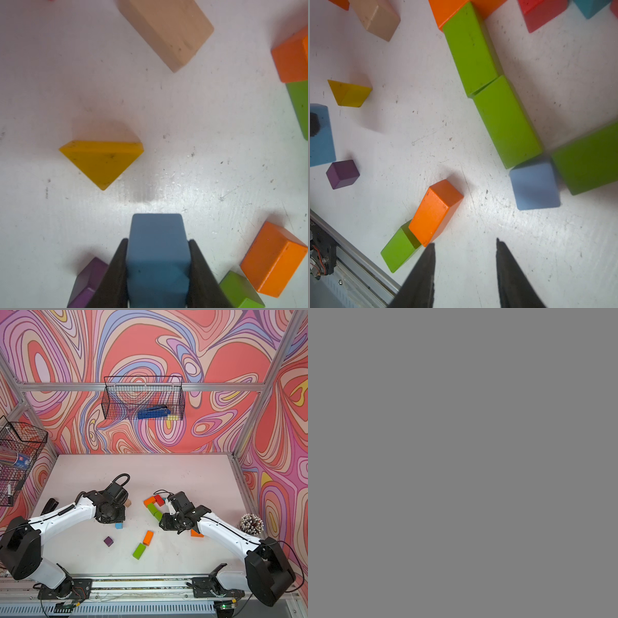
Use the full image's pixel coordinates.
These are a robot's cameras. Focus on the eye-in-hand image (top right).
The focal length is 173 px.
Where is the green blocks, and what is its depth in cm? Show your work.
Pixel: (506, 120)
Edges: (489, 85), (525, 160)
Apparent size = sqrt((525 - 489)**2 + (160 - 85)**2) = 83 px
Physical size ~ 6.0 cm
Distance = focal length * physical size / apparent size = 173 * 6.0 / 83 = 12.5 cm
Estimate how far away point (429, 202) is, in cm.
17.3
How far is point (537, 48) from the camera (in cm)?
14.3
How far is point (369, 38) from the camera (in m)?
0.234
